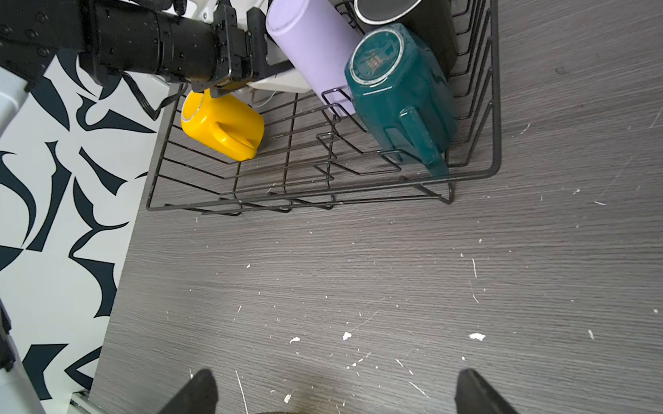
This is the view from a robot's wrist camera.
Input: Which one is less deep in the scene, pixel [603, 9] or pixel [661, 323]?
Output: pixel [661, 323]
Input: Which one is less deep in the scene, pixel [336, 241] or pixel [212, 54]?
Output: pixel [212, 54]
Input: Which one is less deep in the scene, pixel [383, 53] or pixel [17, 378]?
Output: pixel [383, 53]
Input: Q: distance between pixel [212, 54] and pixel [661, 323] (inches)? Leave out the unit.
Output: 17.2
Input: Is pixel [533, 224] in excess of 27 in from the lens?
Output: no
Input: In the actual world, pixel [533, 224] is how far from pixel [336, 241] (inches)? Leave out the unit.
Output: 8.4
